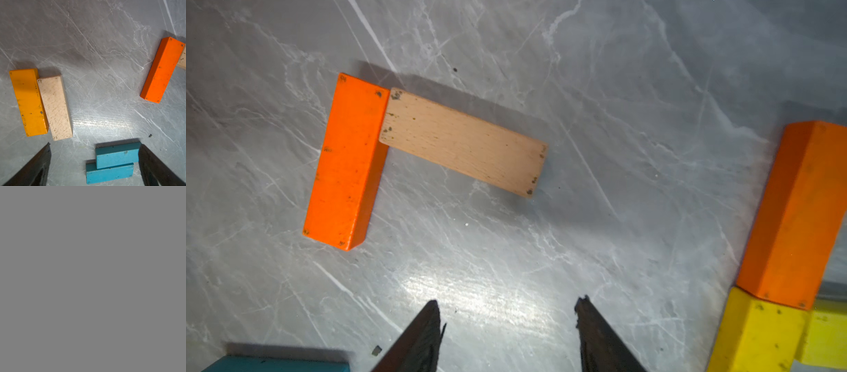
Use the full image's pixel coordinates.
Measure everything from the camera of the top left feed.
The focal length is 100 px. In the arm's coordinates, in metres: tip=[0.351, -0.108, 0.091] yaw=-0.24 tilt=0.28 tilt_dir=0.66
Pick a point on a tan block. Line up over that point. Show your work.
Tan block: pixel (54, 108)
Where the gripper would land: (87, 112)
Error right in the image ~ -0.046 m
Error up in the image ~ 0.016 m
Image right, in the arm's axes = (cos(yaw), sin(yaw)) = (cos(-0.24), sin(-0.24)) = (0.971, -0.238)
Image up, in the arm's axes = (-sin(yaw), cos(yaw)) = (0.238, 0.971)
Move = error right * image right + error up * image up = -0.046 * (0.971, -0.238) + 0.016 * (0.238, 0.971) = (-0.041, 0.026) m
Target = tip + move = (0.351, -0.108) + (-0.041, 0.026) = (0.310, -0.082) m
Length of the move = sqrt((-0.041)**2 + 0.026**2) = 0.049 m
Lined up to begin with (within 0.02 m)? 0.049 >= 0.02, so no
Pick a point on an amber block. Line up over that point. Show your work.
Amber block: pixel (28, 102)
Where the gripper would land: (87, 112)
Error right in the image ~ -0.078 m
Error up in the image ~ 0.025 m
Image right, in the arm's axes = (cos(yaw), sin(yaw)) = (cos(-0.24), sin(-0.24)) = (0.971, -0.238)
Image up, in the arm's axes = (-sin(yaw), cos(yaw)) = (0.238, 0.971)
Move = error right * image right + error up * image up = -0.078 * (0.971, -0.238) + 0.025 * (0.238, 0.971) = (-0.070, 0.043) m
Target = tip + move = (0.351, -0.108) + (-0.070, 0.043) = (0.281, -0.065) m
Length of the move = sqrt((-0.070)**2 + 0.043**2) = 0.082 m
Lined up to begin with (within 0.02 m)? 0.082 >= 0.02, so no
